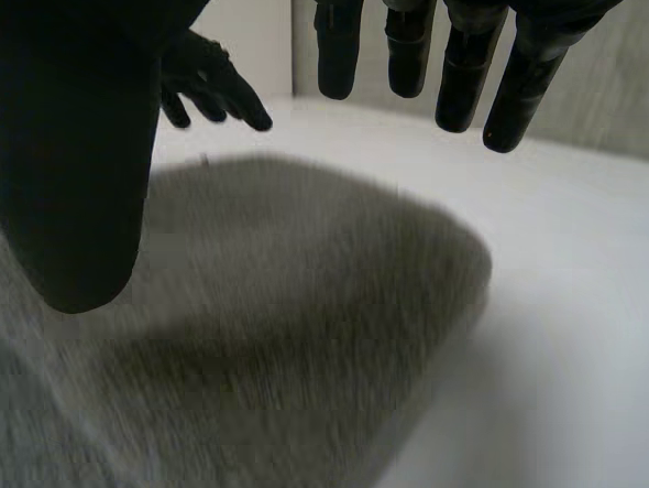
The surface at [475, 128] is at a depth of 676 millimeters.
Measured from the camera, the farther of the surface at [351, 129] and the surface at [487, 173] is the surface at [351, 129].
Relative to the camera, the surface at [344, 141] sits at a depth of 625 millimeters.
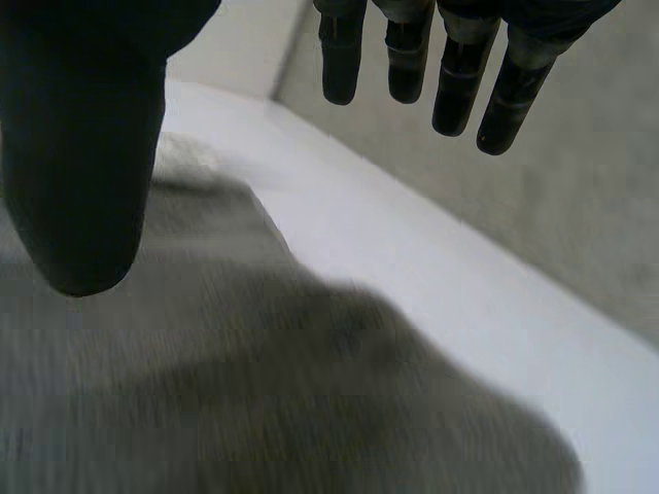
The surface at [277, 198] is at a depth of 502 millimeters.
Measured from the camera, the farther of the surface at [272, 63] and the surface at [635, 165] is the surface at [272, 63].
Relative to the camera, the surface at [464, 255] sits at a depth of 571 millimeters.
